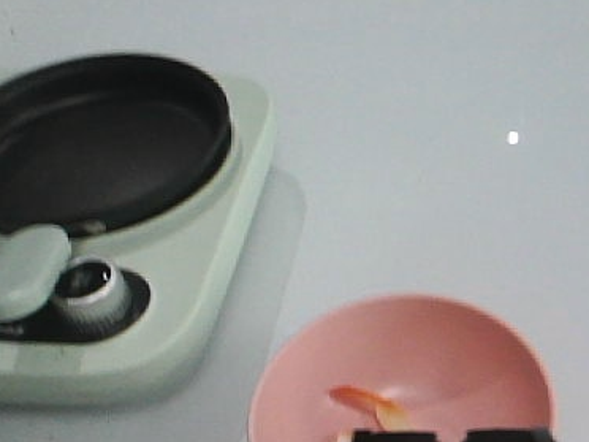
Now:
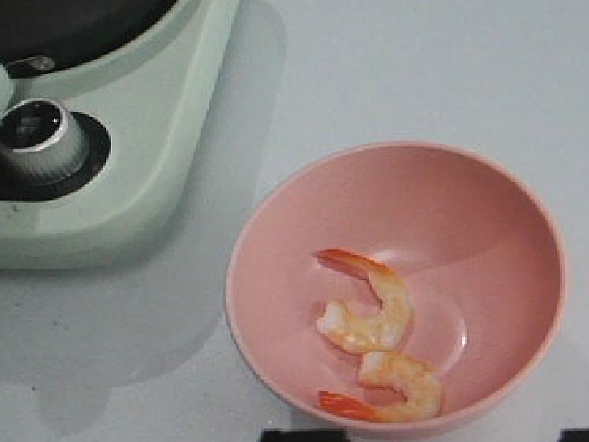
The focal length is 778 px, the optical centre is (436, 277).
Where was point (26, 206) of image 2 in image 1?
[72, 349]
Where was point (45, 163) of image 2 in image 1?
[93, 312]
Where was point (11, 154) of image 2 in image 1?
[65, 305]
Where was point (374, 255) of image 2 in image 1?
[382, 393]
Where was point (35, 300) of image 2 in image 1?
[70, 436]
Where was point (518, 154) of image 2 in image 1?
[514, 302]
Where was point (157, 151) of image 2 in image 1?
[191, 300]
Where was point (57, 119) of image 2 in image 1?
[107, 275]
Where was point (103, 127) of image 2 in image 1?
[145, 281]
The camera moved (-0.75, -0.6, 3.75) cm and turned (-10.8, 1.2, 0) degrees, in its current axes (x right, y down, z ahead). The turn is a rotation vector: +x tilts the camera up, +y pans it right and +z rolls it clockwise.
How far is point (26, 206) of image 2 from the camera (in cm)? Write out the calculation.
In image 1: (72, 349)
Lens distortion: small
Without the rotation = (72, 349) rotated by (10.8, -1.2, 0) degrees = (52, 202)
Disparity in x = 52 - 26 = 26 px
Pixels from centre = 52 - 436 = -384 px
Depth = (focal length * move right - pixels from centre * move ahead) / disparity = (778 * (-0.75) - (-384) * 3.75) / 26 = (-583.5 - (-1440)) / 26 = 856.5 / 26 = 32.9 cm
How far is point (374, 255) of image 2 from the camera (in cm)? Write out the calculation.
In image 1: (382, 393)
Lens distortion: small
Without the rotation = (382, 393) rotated by (10.8, -1.2, 0) degrees = (366, 246)
Disparity in y = 246 - 255 = -9 px, too small to triangulate
Estimated depth: about 36.5 cm
